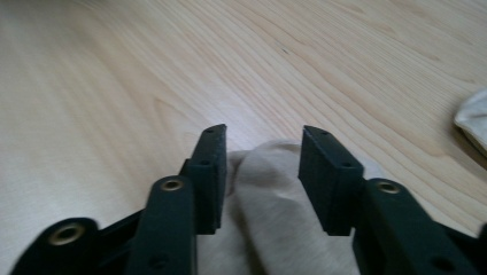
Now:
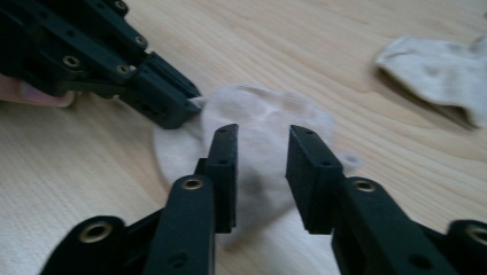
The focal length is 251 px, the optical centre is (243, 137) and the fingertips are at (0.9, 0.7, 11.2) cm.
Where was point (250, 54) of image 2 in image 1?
[305, 91]
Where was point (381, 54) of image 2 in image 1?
[463, 111]
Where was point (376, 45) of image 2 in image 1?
[450, 91]
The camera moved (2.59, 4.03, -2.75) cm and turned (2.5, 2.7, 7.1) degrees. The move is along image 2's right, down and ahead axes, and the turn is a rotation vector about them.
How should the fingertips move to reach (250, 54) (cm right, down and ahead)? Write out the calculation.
Match in image 1: (305, 91)
Lens distortion: small
Corrected for the turn = (305, 91) rotated by (-2.5, -2.7, -7.1) degrees = (287, 96)
Disparity in y = 96 - 54 = 42 px
Pixels from centre = 96 - 137 = -41 px
Depth = (focal length * move down - pixels from centre * move ahead) / disparity = (251 * 4.03 - (-41) * (-2.75)) / 42 = (1011.53 - 112.75) / 42 = 898.78 / 42 = 21.4 cm
Right of the camera = (x - centre x) * depth / focal length = (250 - 243) * 21.4 / 251 = 0.6 cm
Down from the camera = (y - centre y) * depth / focal length = (54 - 137) * 21.4 / 251 = -7.1 cm
Offset = (right, down, depth) - fingertips = (0.6, -7.1, 21.4) - (0.9, 0.7, 11.2) = (-0.3, -7.8, 10.2) cm
Would closing now pinch that exact spot? no
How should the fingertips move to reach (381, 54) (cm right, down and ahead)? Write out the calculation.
Match in image 1: (463, 111)
Lens distortion: small
Corrected for the turn = (463, 111) rotated by (-2.5, -2.7, -7.1) degrees = (438, 98)
Disparity in x = 438 - 381 = 57 px
Pixels from centre = 438 - 243 = 195 px
Depth = (focal length * move right - pixels from centre * move ahead) / disparity = (251 * 2.59 - 195 * (-2.75)) / 57 = (650.09 - (-536.25)) / 57 = 1186.34 / 57 = 20.8 cm
Right of the camera ~ 11.6 cm
Down from the camera ~ -7.0 cm
Offset = (right, down, depth) - fingertips = (11.6, -7.0, 20.8) - (0.9, 0.7, 11.2) = (10.7, -7.7, 9.6) cm
Would closing now pinch that exact spot? no
